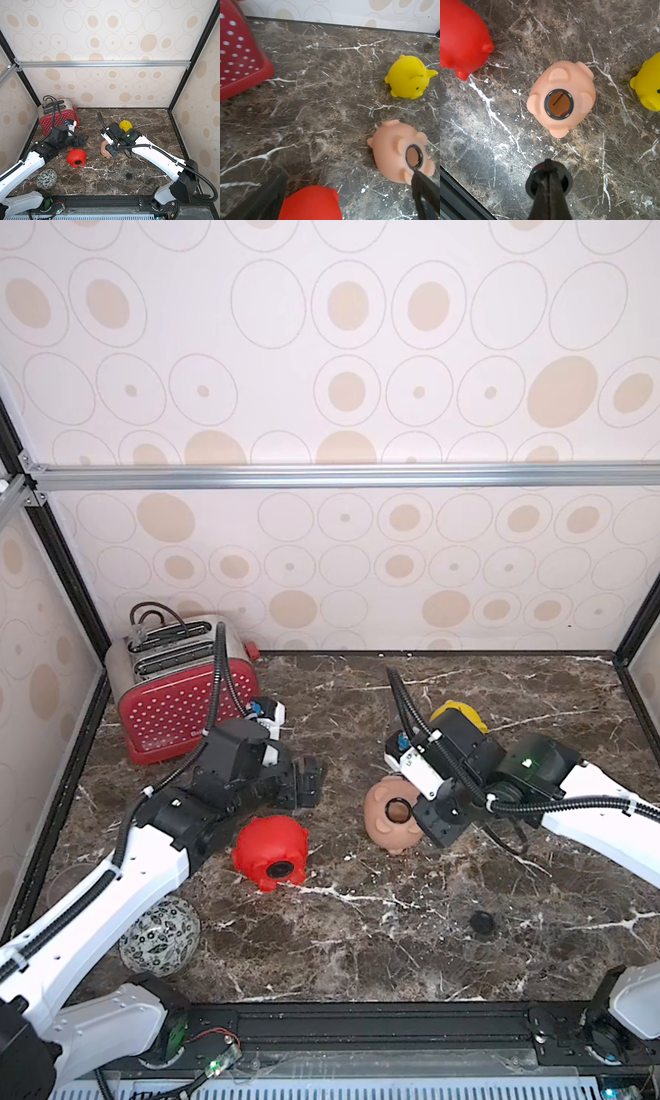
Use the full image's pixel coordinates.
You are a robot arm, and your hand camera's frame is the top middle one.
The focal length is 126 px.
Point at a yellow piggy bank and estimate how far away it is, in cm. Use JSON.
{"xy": [407, 78], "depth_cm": 33.6}
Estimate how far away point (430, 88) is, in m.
0.47
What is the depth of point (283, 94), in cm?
30.9
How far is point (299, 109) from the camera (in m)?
0.31
